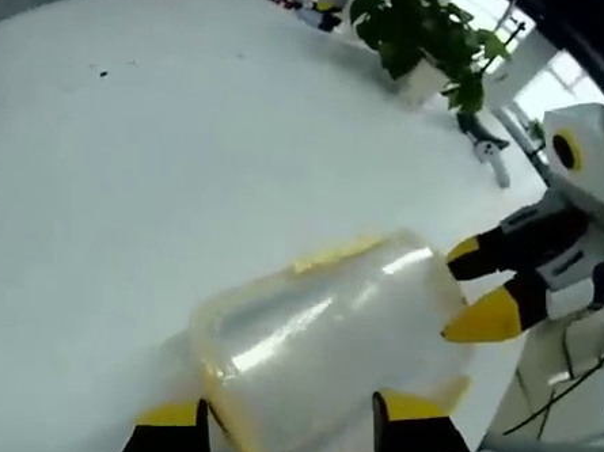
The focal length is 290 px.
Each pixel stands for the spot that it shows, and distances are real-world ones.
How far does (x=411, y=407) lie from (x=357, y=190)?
10.09 inches

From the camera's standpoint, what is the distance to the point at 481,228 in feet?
1.383

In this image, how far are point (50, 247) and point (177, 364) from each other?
0.424 feet

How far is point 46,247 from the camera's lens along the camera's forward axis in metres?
0.149

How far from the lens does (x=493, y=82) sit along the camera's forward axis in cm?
331.7

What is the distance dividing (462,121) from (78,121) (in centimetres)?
84.7

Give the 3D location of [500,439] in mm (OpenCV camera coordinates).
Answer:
(235, 232, 201)

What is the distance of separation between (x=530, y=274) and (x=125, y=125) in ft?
1.144

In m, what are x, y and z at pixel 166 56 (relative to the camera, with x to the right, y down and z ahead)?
(-0.188, -0.251, 0.327)

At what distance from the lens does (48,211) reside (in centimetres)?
16.2

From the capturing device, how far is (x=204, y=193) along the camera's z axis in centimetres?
23.0

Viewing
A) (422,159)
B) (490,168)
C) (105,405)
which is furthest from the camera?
(490,168)

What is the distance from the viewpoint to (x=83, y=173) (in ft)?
0.629

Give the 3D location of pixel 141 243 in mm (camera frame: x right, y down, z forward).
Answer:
(-115, 10, 185)

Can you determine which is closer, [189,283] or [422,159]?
[189,283]

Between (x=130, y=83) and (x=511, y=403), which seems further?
(x=511, y=403)

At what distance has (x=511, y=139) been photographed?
1201 mm

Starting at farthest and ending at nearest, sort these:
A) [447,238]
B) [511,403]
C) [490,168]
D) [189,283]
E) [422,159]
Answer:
[511,403]
[490,168]
[422,159]
[447,238]
[189,283]

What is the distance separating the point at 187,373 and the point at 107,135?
0.227m

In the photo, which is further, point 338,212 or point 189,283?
point 338,212

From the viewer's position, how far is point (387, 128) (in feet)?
1.453

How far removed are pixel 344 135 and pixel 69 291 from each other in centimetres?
34.8

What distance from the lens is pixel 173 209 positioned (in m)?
0.210
